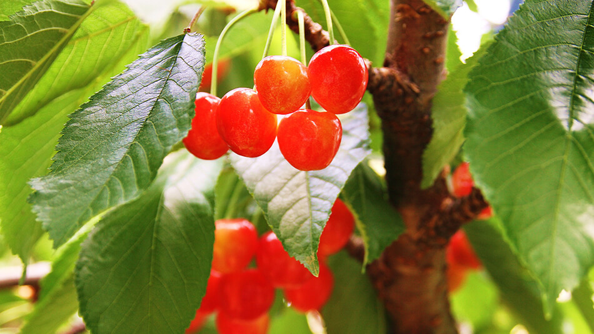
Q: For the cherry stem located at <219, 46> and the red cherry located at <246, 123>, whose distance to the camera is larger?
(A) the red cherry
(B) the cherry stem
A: B
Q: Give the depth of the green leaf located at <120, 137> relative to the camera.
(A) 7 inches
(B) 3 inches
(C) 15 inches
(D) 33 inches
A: A
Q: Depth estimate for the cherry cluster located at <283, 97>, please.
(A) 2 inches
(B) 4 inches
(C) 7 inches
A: C
